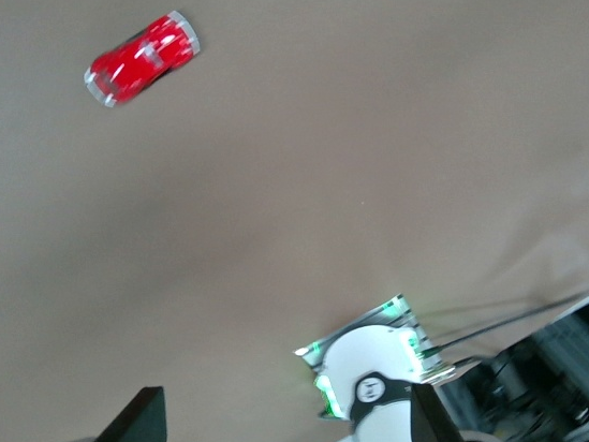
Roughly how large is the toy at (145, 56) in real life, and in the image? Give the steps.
Actual size ≈ 12.7 cm
Opposite edges: (92, 92), (191, 27)
Size in the image = √((191 - 92)² + (92 - 27)²) = 118 px
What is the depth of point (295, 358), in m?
0.69
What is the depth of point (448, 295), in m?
0.69
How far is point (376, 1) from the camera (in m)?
0.45
